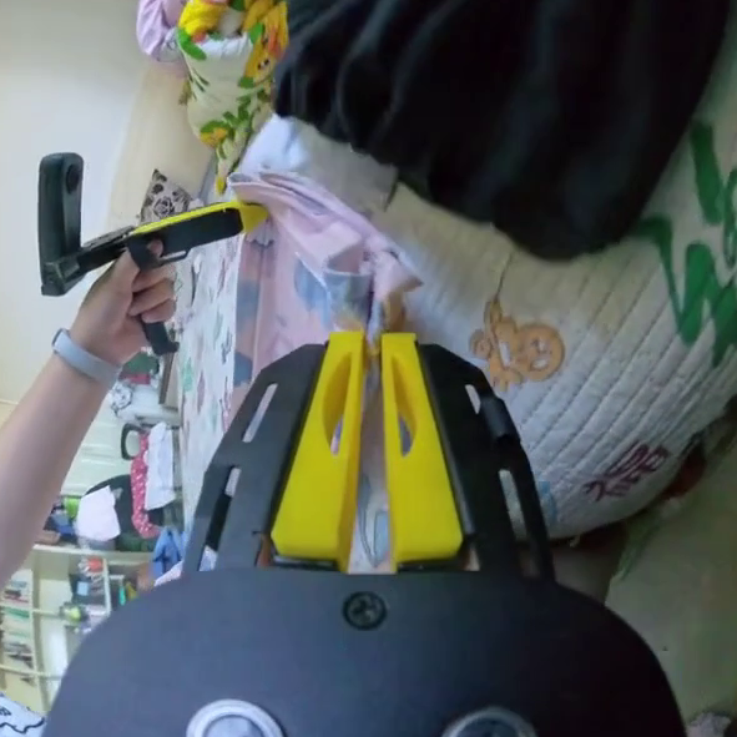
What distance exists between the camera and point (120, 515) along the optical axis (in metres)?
1.534

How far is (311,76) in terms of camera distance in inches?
6.65

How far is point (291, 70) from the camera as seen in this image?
0.178m

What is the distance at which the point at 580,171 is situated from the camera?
0.101m

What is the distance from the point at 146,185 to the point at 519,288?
210.6 centimetres

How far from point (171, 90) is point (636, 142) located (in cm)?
209.5

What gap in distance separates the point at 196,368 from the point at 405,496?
105.2cm

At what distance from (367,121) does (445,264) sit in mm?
107

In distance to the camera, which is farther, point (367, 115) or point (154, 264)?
point (154, 264)

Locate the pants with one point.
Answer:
(308, 282)

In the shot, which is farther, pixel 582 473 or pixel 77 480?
pixel 77 480

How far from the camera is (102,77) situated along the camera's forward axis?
1.060 meters

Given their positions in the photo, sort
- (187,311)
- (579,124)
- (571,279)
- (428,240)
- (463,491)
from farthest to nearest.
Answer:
(187,311) → (428,240) → (571,279) → (579,124) → (463,491)

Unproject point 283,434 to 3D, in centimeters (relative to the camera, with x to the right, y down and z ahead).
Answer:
(-2.0, 1.6, 8.1)

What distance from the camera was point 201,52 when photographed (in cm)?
53.5

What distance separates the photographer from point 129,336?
0.274 meters

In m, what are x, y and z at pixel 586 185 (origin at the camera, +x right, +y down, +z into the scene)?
(0.079, -0.064, 0.101)

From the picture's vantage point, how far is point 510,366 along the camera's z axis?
17.2 cm
